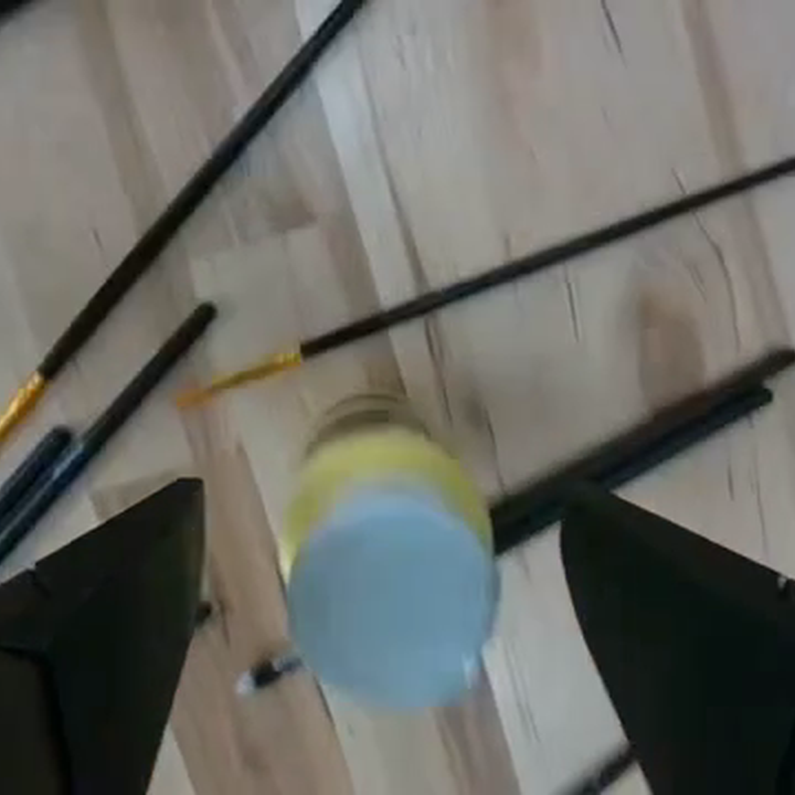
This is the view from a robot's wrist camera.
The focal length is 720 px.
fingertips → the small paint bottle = 0.023 m
